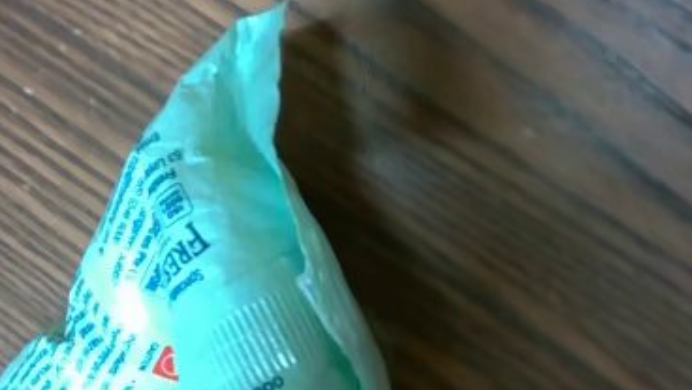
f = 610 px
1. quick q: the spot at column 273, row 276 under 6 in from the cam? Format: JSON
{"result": true}
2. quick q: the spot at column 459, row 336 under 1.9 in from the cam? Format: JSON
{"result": false}
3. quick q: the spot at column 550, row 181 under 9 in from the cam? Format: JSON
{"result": true}
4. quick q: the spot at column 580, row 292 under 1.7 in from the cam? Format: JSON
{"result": false}
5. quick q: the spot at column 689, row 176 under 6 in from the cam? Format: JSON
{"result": true}
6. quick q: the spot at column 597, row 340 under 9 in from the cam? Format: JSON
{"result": true}
